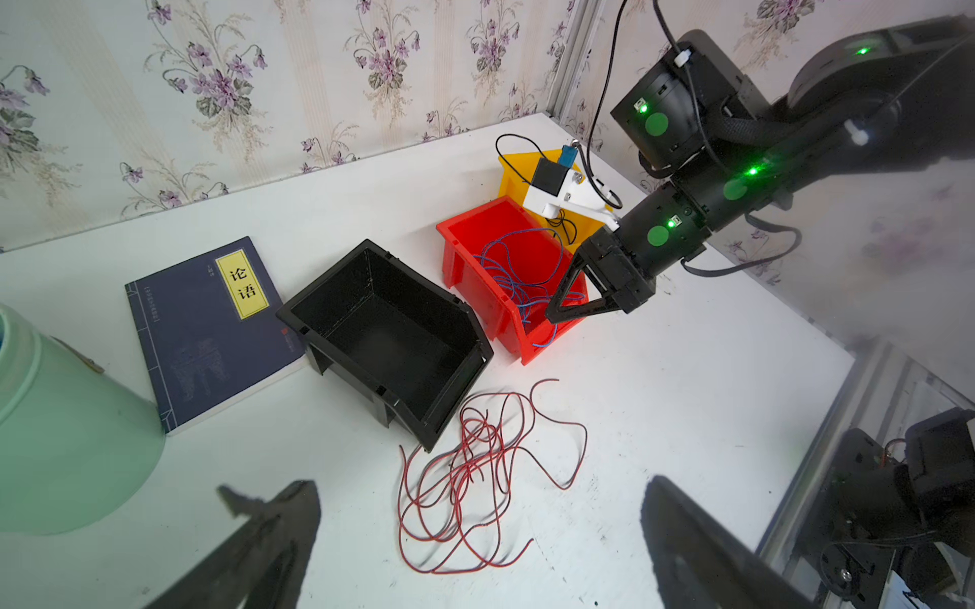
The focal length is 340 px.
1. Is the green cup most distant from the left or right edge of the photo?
Right.
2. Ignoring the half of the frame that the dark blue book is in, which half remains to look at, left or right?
Right.
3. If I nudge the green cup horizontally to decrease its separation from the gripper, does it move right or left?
Right.
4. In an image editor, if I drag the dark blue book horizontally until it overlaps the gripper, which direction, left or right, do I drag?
Right.
